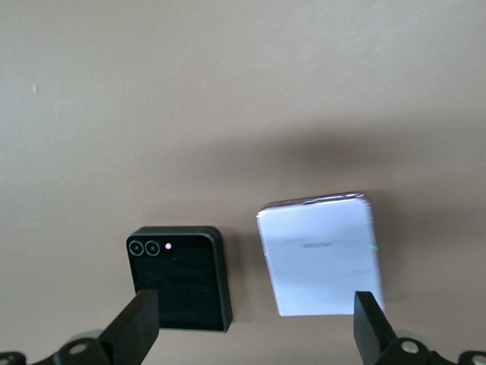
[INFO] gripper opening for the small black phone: 74 mm
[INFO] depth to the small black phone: 249 mm
